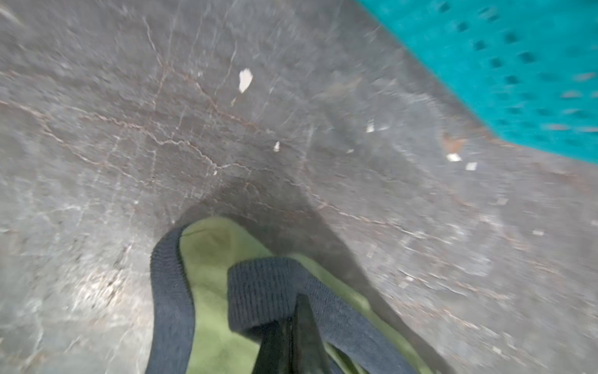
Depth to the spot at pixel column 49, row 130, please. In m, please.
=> 0.107 meters
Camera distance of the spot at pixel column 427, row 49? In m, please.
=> 0.131 meters
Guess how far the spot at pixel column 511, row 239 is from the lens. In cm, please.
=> 18.0 centimeters
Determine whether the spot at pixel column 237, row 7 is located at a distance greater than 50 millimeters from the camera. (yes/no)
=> Yes
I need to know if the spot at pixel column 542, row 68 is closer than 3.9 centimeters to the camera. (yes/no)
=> No
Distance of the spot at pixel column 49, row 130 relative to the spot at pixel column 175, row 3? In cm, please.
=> 7.6 centimeters
